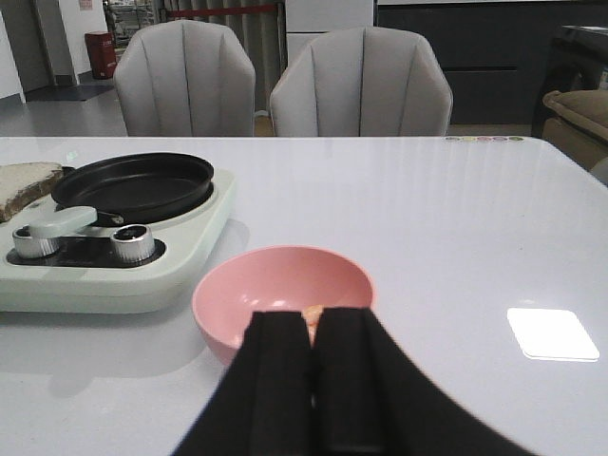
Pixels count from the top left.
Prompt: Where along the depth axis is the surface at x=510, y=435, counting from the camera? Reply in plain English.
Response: The range from the camera to the surface at x=510, y=435 is 0.297 m.

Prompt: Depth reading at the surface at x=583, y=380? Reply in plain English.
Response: Seen from the camera, the surface at x=583, y=380 lies at a depth of 0.335 m.

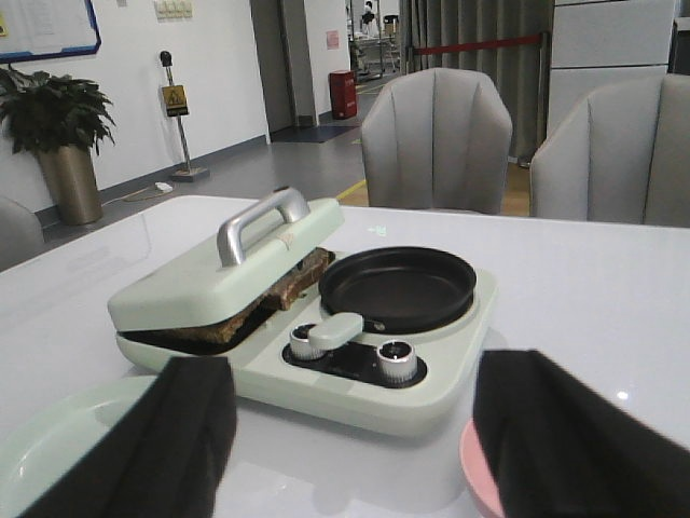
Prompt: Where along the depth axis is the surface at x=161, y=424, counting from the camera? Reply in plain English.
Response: The range from the camera to the surface at x=161, y=424 is 0.083 m.

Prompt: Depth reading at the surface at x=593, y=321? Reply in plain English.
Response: Seen from the camera, the surface at x=593, y=321 lies at a depth of 0.590 m.

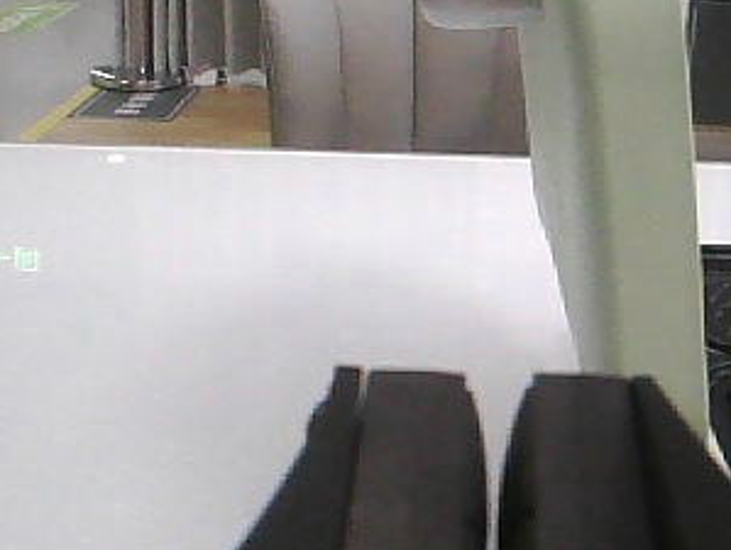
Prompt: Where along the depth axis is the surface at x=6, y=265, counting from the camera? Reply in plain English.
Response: The range from the camera to the surface at x=6, y=265 is 0.707 m.

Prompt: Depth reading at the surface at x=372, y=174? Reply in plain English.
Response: Seen from the camera, the surface at x=372, y=174 lies at a depth of 0.869 m.

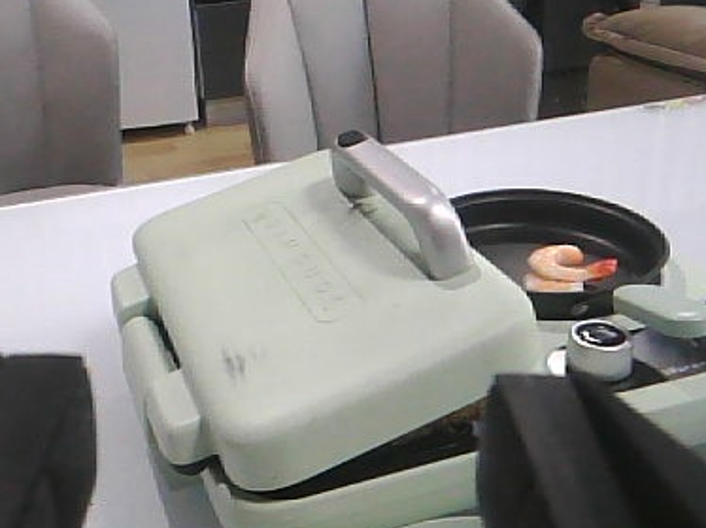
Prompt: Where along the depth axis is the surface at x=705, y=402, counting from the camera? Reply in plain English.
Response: The range from the camera to the surface at x=705, y=402 is 0.497 m.

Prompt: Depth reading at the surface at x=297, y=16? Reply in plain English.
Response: Seen from the camera, the surface at x=297, y=16 lies at a depth of 1.422 m.

